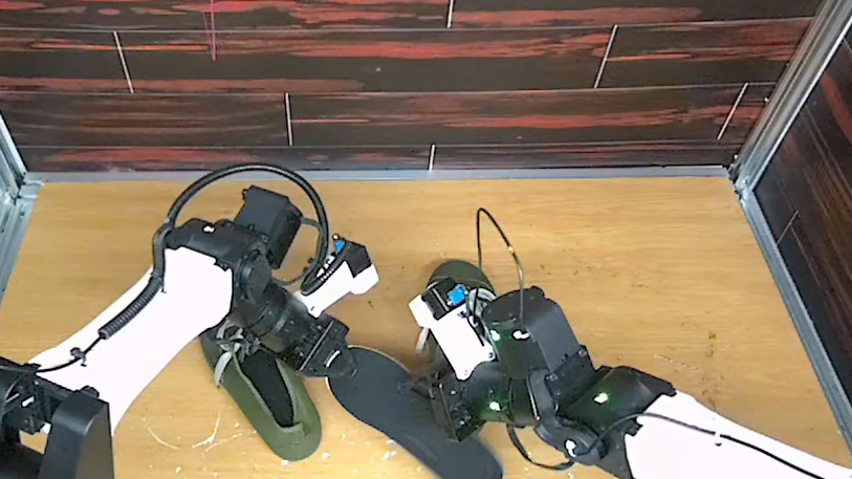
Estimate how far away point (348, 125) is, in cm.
116.7
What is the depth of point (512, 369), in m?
0.66
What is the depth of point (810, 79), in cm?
109.0
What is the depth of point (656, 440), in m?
0.56
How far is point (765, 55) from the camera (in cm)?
108.9
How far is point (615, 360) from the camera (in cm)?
101.4
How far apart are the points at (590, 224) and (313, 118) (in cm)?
44.8
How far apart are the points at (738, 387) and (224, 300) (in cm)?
71.7
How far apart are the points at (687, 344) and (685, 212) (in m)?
0.25
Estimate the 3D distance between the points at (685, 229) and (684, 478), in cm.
70.2
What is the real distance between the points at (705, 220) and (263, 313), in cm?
77.1
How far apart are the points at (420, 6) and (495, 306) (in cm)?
49.2
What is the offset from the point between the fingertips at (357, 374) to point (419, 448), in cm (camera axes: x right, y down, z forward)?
6.8, 8.1, 0.1
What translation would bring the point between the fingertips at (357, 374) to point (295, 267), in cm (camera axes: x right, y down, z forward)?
-6.5, -11.9, -7.0
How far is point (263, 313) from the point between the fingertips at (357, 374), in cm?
16.0
